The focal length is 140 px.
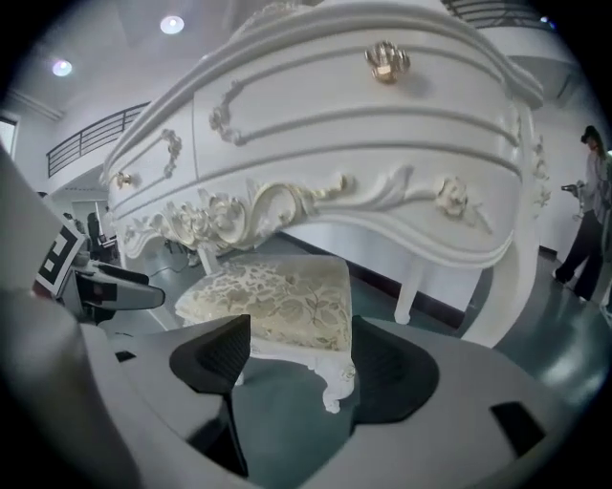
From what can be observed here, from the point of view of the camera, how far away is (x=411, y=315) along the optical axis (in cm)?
61.6

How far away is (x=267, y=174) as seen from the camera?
121 millimetres

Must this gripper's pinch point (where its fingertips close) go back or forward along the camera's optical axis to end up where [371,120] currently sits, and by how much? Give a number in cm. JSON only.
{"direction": "back", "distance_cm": 2.5}

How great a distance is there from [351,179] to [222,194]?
13.0 cm

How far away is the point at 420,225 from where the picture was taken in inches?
3.84

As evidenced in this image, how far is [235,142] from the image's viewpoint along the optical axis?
0.116 meters

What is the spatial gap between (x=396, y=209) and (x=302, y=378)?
61.4 cm

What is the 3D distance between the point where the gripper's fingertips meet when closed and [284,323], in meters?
0.103

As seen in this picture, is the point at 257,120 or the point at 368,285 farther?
the point at 368,285

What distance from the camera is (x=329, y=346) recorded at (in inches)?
6.51

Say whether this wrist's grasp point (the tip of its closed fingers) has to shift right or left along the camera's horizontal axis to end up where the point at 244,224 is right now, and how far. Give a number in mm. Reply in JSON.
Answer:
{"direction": "left", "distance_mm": 57}

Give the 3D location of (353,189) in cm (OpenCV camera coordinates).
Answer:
(3.7, -4.3, 10.6)

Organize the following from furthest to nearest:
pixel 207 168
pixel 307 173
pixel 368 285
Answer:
pixel 368 285
pixel 207 168
pixel 307 173

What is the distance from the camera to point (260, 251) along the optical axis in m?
1.653

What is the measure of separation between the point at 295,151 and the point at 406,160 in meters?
0.087

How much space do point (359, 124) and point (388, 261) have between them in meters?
0.849

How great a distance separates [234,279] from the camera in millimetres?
277

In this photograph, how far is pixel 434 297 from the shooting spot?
553 millimetres

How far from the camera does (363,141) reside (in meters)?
0.089

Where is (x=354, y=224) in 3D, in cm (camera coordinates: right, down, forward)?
(4.1, -1.6, 11.8)

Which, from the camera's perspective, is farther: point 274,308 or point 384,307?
point 384,307

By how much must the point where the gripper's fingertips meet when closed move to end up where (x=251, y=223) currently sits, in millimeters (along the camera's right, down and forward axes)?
(-49, -75, 36)

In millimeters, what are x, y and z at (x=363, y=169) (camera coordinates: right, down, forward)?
(44, -56, 98)

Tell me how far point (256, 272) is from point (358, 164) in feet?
0.880

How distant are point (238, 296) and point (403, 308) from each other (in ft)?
2.248

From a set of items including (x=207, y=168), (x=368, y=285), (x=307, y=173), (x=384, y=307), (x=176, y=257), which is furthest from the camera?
(x=176, y=257)

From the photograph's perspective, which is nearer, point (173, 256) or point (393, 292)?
point (393, 292)
